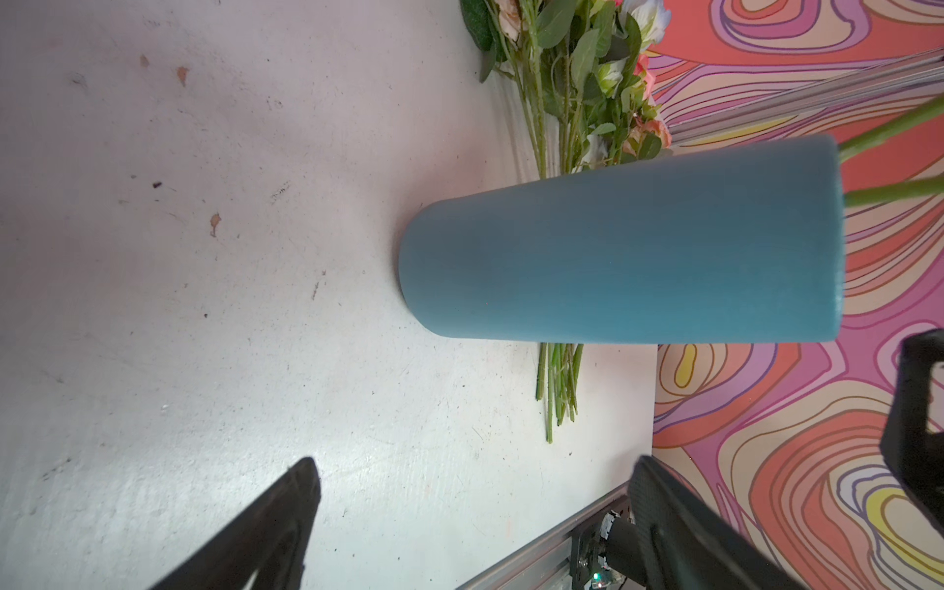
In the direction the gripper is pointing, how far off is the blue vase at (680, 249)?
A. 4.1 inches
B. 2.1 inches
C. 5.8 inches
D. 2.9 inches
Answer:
B.
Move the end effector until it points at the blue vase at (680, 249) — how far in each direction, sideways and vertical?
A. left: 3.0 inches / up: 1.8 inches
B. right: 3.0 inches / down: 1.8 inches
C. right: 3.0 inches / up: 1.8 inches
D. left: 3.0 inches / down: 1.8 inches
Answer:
C.
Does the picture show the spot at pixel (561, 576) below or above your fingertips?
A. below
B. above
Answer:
A.
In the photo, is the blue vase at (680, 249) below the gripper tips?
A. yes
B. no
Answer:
B.
